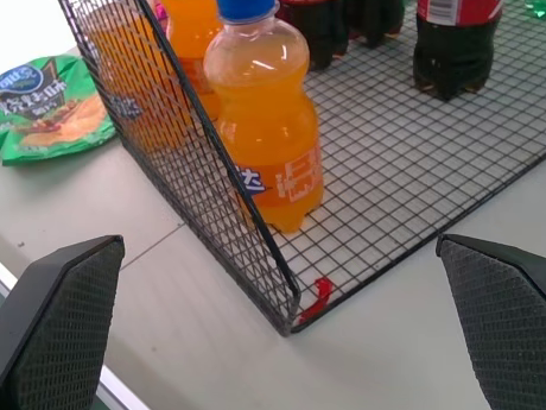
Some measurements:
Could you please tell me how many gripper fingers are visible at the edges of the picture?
There are two gripper fingers visible.
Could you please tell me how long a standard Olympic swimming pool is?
A standard Olympic swimming pool is 50 metres long.
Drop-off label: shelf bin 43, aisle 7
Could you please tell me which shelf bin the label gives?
The label gives shelf bin 43.
From the camera's viewpoint, is the spot at (127, 225) closer in than the spot at (253, 7)? (yes/no)
No
Quick one: depth of the spot at (292, 142)? I need it in centimetres. Roughly is fine. Spell it out.
Twenty-seven centimetres
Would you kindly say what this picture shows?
It shows bottles of orange and dark soft drinks in a black wire mesh basket, with a green snack bag beside it and gripper fingers at the edges.
When you look at this photo, can you tell me which of the two, the spot at (176, 250) or the small green bag at (36, 108), is positioned farther away from the camera that took it?
The small green bag at (36, 108)
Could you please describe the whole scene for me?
A black wire mesh basket holding plastic bottles of orange and dark drinks sits on a pale surface, with a small red piece tied at its near corner. A shiny green snack bag lies to the left of the basket. Two dark gripper fingers reach in from the left and right edges.
